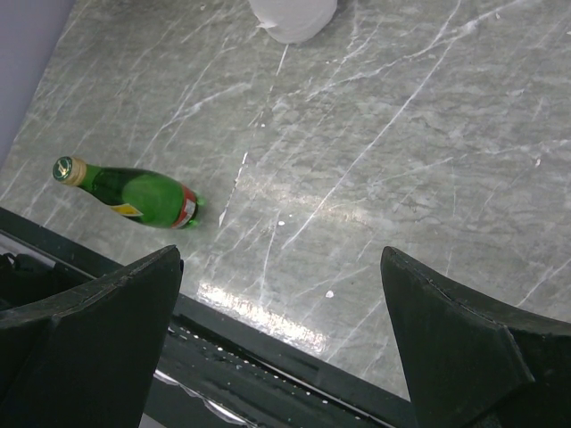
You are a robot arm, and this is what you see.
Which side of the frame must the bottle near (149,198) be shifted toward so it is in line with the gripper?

Right.

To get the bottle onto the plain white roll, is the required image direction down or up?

Up.

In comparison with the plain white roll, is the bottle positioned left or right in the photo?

Left.

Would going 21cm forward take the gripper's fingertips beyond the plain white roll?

Nope.

